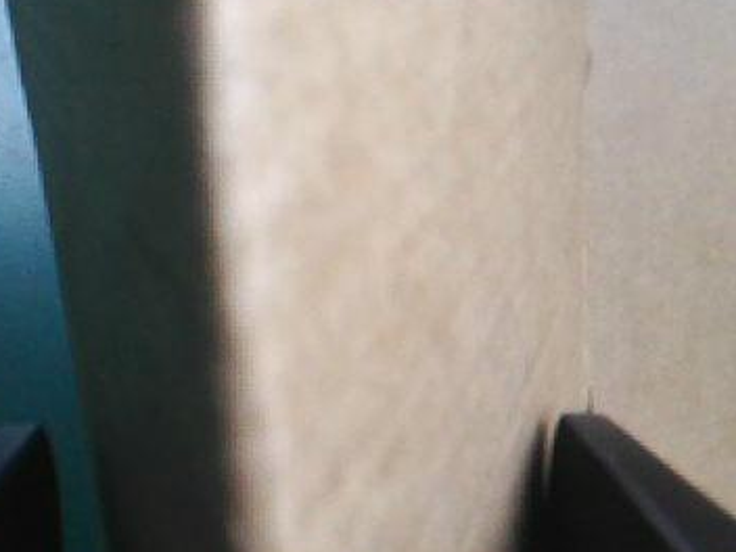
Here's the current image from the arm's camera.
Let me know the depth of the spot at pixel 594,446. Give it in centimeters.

Roughly 10.9 cm.

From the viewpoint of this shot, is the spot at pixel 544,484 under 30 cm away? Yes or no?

Yes.

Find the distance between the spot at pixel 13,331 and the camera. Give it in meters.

0.292 m or so.

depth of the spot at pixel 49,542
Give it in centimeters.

Estimated at 11.2 cm.

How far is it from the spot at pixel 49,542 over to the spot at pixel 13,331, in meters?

Roughly 0.193 m.

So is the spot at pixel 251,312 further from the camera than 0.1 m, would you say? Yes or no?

No.

